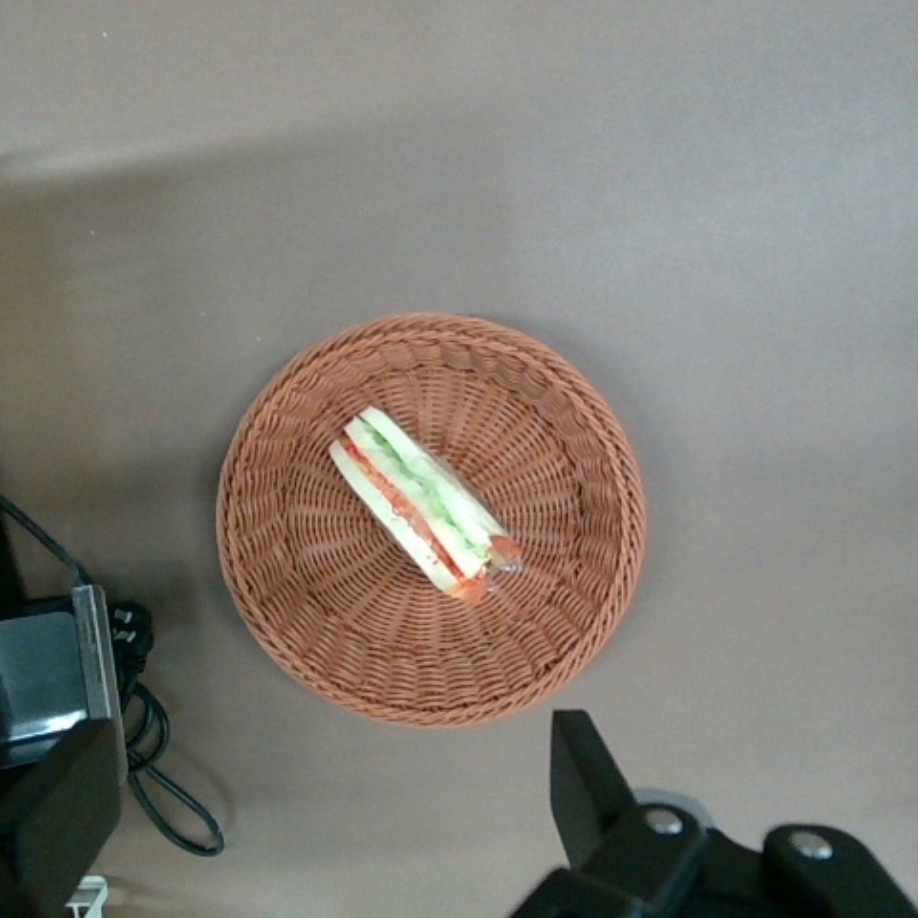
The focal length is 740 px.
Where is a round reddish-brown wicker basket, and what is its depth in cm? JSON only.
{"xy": [287, 612], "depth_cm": 54.5}
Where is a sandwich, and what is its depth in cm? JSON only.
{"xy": [421, 502], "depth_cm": 46.3}
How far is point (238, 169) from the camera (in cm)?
52.0
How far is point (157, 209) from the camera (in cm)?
52.7
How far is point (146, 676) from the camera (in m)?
0.598
